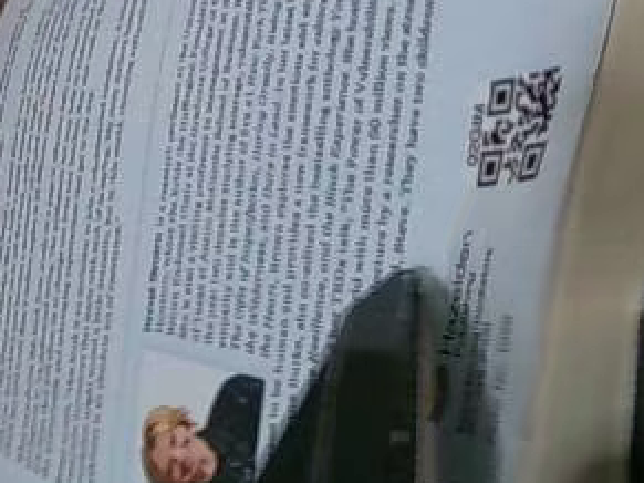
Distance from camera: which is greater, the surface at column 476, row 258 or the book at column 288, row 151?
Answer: the book at column 288, row 151
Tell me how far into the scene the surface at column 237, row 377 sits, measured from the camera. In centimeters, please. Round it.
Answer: about 14 centimeters
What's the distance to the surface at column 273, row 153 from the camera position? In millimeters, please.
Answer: about 137 millimeters
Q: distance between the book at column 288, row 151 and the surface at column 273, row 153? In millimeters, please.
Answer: about 4 millimeters
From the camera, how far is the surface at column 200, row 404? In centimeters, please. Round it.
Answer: about 15 centimeters
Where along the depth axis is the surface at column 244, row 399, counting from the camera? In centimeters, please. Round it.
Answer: about 14 centimeters
